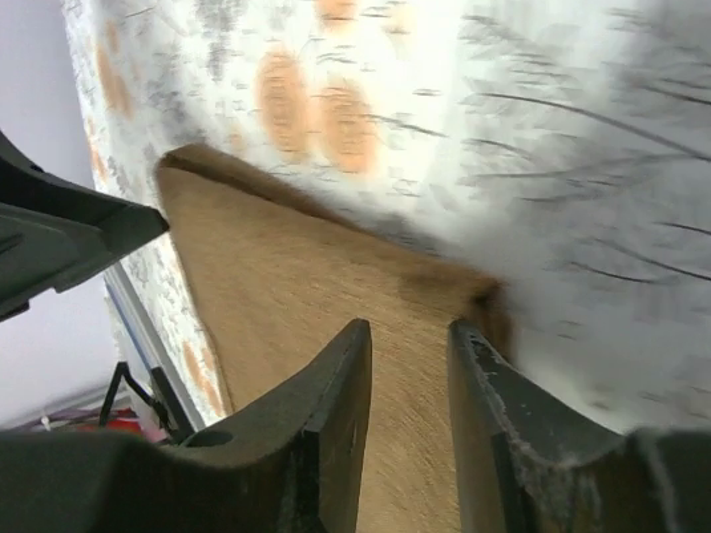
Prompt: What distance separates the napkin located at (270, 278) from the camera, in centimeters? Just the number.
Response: 24.7

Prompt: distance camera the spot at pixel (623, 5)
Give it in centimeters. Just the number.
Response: 9.2

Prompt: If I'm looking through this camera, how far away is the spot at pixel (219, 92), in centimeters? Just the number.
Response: 25.6

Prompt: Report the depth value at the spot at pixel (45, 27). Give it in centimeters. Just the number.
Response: 53.2

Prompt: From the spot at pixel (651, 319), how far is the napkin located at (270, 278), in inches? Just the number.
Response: 6.7

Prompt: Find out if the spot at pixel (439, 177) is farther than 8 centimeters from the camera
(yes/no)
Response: Yes.

